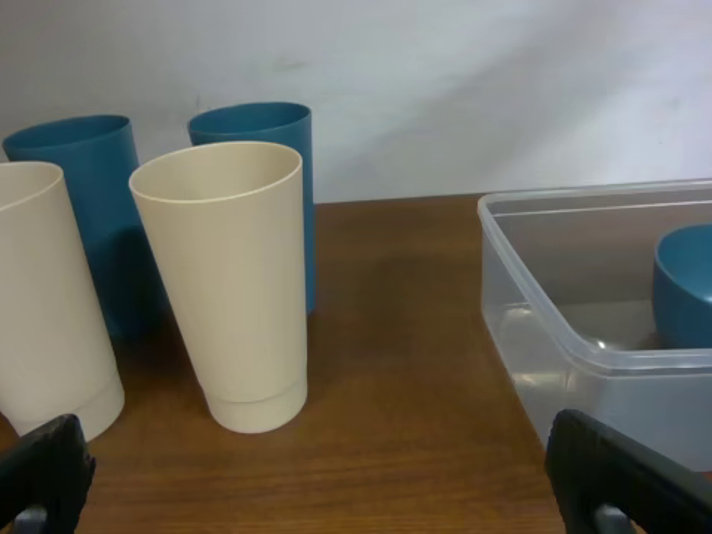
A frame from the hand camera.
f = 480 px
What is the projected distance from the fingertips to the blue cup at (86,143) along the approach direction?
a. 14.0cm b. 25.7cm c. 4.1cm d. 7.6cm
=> b
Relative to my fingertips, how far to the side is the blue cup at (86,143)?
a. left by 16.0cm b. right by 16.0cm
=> a
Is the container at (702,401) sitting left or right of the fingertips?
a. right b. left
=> a
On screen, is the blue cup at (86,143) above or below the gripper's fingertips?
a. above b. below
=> a
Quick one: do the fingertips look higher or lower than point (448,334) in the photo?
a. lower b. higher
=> a
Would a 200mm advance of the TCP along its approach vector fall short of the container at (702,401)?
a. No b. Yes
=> a
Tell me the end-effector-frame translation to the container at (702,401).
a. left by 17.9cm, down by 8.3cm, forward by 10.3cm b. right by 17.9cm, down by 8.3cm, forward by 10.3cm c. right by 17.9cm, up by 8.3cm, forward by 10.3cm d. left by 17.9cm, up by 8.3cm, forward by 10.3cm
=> b
